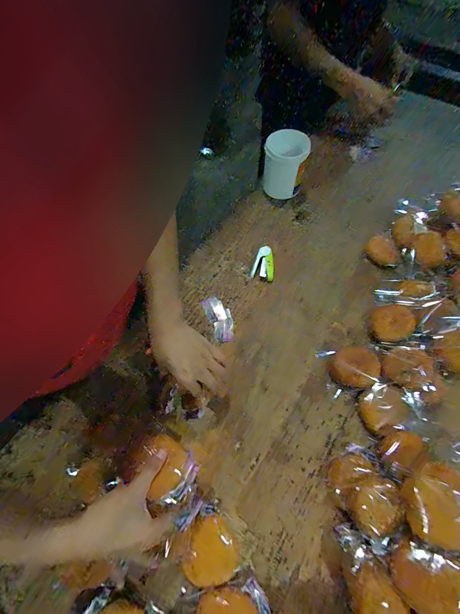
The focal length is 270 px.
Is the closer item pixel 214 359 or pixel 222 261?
pixel 214 359

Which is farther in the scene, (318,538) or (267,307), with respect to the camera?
(267,307)

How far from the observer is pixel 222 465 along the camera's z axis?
492 millimetres

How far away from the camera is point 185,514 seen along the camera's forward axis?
0.390m

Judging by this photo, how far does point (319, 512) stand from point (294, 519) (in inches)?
1.65

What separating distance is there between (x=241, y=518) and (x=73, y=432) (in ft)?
1.003

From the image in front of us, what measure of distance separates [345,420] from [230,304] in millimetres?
324

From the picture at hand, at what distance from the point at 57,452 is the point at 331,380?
0.469 m

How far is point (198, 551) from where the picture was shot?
0.432 m

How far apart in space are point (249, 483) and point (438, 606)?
28.5 cm

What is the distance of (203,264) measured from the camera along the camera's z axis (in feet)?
2.135

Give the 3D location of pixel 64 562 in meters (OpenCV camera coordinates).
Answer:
(-0.258, 0.399, 0.429)

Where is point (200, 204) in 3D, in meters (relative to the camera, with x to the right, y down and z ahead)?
(-0.071, -0.245, 0.656)

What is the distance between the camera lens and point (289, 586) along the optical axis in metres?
0.412

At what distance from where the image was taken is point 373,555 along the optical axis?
1.355ft

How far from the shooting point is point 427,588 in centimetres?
37.9

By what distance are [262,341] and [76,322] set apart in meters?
0.354

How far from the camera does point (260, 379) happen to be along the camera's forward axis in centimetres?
55.3

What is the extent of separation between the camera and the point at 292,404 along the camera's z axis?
0.531 metres

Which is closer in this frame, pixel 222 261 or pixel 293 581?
pixel 293 581

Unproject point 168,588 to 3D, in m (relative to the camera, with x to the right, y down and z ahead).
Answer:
(-0.092, 0.420, 0.411)
